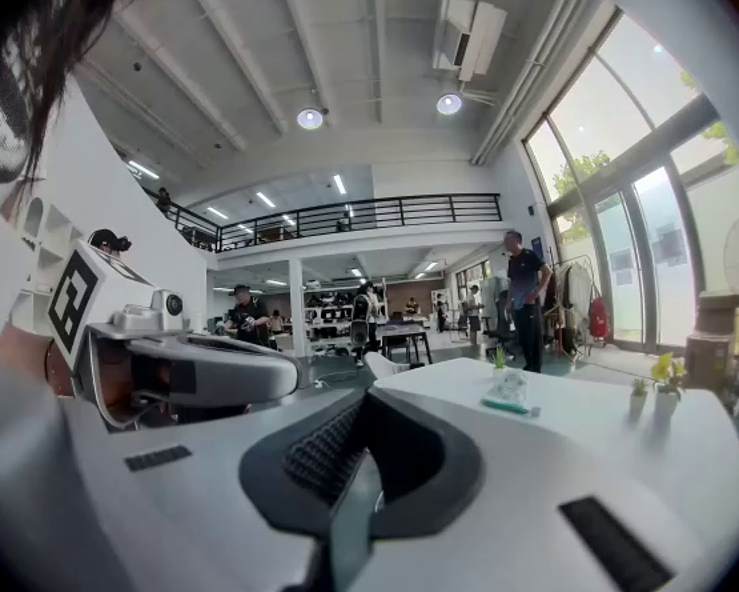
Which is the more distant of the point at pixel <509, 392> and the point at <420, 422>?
The point at pixel <509, 392>
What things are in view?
There is a white table with small potted plants and a plastic packet, along with several people, a clothes rack, tall windows and a balcony with a black railing.
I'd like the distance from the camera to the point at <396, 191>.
About 4.47 metres
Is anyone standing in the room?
Yes, there are people standing in the room.
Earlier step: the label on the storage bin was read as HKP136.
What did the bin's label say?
It said HKP136.
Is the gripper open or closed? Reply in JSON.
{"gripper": "closed"}
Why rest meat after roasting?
Resting lets the juices settle back through the meat so it stays moist when cut.
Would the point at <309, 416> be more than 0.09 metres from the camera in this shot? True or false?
False
